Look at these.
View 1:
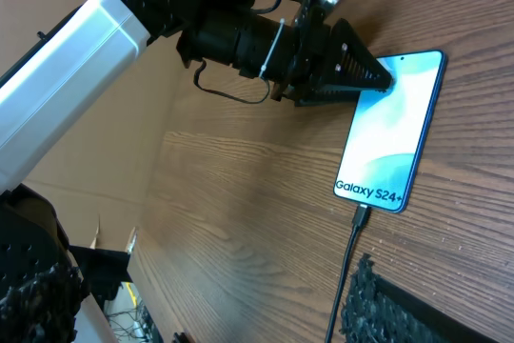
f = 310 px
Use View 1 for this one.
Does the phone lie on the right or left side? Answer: Right.
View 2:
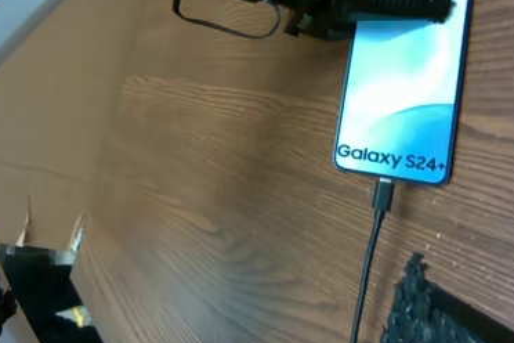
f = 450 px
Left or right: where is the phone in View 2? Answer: Right.
